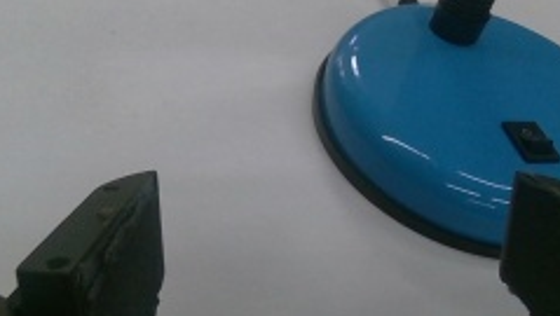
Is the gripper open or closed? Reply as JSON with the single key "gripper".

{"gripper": "open"}

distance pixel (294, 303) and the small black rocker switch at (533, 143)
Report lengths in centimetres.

around 10.8 cm

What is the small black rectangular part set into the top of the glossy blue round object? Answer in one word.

Switch

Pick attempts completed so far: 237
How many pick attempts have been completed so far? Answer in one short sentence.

So far, 237 pick attempts have been completed.

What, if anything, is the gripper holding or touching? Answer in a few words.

Nothing that can be seen.

